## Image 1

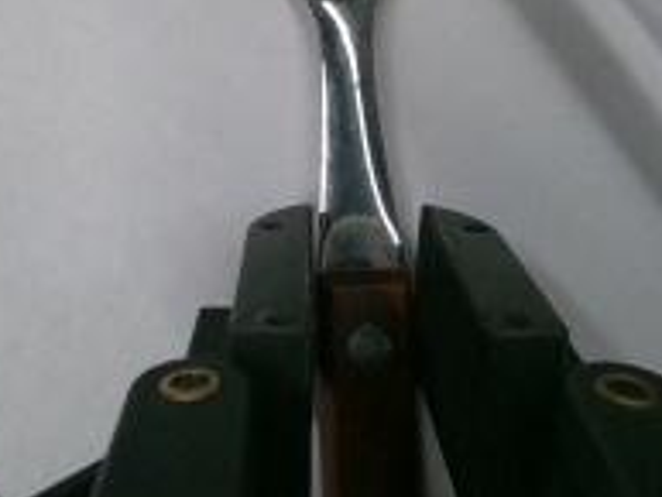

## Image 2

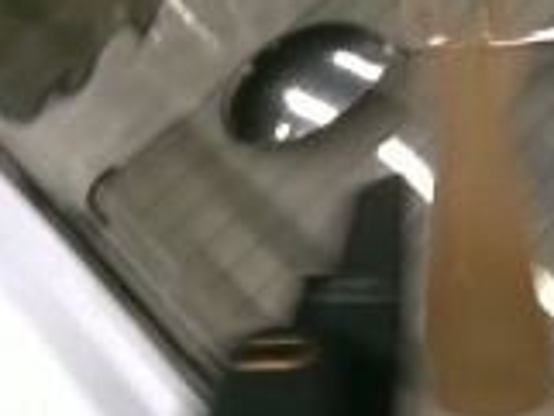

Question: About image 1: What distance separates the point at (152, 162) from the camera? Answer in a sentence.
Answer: It's roughly 10.9 centimetres from the lens.

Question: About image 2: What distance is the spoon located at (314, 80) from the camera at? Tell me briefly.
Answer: Looks like 20.6 centimetres.

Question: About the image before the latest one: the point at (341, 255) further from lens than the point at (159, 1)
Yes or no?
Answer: No

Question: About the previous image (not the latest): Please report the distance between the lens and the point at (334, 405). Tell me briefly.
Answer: 8.6 centimetres from the camera.

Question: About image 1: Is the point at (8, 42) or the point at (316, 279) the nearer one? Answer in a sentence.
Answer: That would be the point at (316, 279).

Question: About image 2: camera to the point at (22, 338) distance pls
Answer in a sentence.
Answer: It's 20.7 centimetres away.

